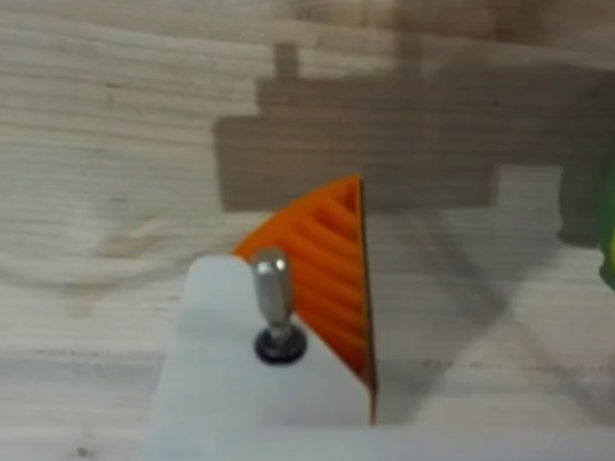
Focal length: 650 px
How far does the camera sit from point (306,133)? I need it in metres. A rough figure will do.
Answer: Around 0.21 metres
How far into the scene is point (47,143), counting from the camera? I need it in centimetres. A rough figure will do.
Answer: Around 22 centimetres
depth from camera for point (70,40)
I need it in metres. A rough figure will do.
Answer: Around 0.20 metres
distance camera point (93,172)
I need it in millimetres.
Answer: Around 221 millimetres
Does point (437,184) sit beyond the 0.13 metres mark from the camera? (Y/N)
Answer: Y
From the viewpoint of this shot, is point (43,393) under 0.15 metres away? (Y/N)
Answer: N
